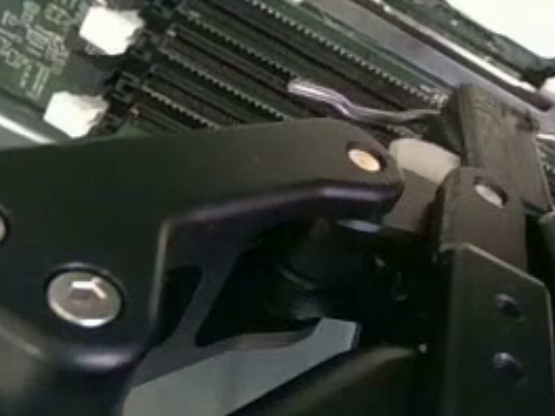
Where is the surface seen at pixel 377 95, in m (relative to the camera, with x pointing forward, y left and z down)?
(0.178, -0.022, -0.024)

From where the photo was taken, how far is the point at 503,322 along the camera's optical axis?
8.7 cm

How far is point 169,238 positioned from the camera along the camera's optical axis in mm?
86

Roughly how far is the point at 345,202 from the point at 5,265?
0.146ft

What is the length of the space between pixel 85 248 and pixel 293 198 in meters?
0.029

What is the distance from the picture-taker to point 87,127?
6.99 inches

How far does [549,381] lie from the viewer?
0.081m

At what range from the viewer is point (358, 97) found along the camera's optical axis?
0.179 meters

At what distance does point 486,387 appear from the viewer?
0.077 metres

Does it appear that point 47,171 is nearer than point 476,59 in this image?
Yes

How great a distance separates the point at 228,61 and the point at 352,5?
29 mm

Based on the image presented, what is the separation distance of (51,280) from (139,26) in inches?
3.96

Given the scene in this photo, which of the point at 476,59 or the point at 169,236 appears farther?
the point at 476,59

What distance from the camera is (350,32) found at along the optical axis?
172 mm

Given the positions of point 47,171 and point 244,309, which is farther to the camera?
point 244,309

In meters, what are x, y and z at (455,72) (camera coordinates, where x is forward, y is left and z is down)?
(0.172, -0.038, -0.029)

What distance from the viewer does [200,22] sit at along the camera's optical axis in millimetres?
175

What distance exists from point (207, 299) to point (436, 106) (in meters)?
0.095

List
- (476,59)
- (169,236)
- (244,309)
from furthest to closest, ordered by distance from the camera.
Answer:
(476,59), (244,309), (169,236)

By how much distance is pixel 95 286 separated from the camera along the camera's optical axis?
0.249 ft

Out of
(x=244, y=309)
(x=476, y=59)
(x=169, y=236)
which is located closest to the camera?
(x=169, y=236)

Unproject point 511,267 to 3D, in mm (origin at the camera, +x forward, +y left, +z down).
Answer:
(105, -30, 8)
